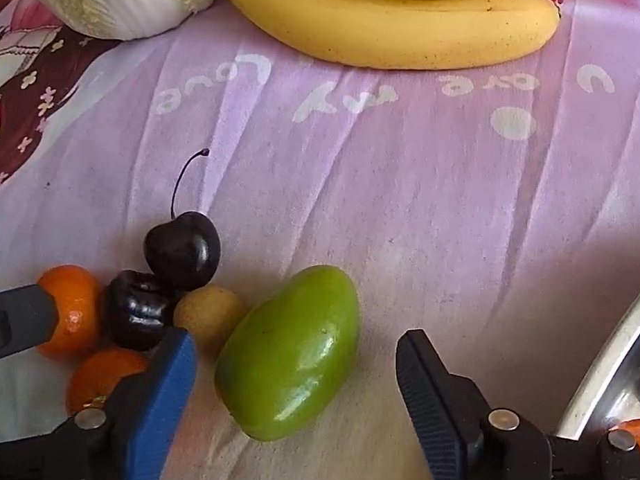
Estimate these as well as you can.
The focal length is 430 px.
[request] open gripper how much for the green mango @ (289, 352)?
[reply] 0.035 metres.
[request] The green mango @ (289, 352) — real length?
[reply] 0.049 metres.
[request] From the camera's point of view, is the cartoon-print cloth @ (501, 208) or the green mango @ (289, 352) farther away?
[reply] The cartoon-print cloth.
[request] How much distance separates the camera from the small brown fruit @ (208, 312)?
[reply] 0.135 metres.
